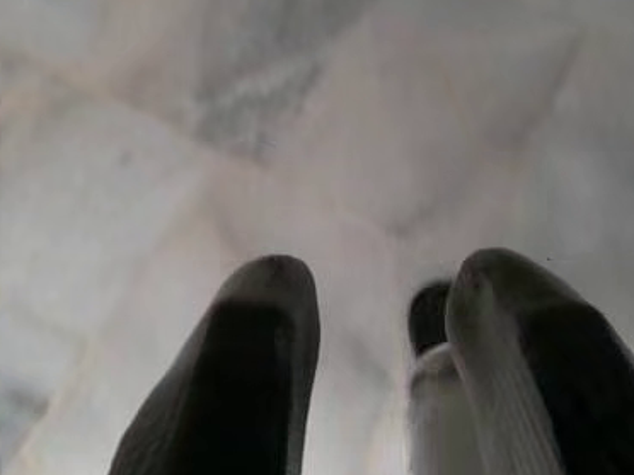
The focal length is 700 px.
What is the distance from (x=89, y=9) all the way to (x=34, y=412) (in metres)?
0.401

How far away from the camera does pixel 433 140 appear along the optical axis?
2.098 feet

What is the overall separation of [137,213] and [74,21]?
200 millimetres

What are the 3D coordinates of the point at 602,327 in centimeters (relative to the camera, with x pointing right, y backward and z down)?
(3.0, -7.1, 0.9)

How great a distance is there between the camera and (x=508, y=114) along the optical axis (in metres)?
0.631

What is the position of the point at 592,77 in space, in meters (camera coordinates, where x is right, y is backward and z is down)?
(0.250, -0.622, -0.145)

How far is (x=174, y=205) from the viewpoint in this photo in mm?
672

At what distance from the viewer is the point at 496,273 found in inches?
3.47

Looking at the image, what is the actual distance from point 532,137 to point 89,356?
0.471m

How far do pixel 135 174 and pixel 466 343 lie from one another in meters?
0.622

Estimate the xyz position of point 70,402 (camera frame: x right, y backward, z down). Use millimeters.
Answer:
(-241, -686, 162)

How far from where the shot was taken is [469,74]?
63.4cm

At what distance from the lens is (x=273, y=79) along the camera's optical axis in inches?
25.90

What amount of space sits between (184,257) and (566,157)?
368mm

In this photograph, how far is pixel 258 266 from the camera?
116 mm

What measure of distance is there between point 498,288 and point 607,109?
0.601 meters

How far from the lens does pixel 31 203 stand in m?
0.690

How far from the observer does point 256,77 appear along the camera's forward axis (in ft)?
2.165
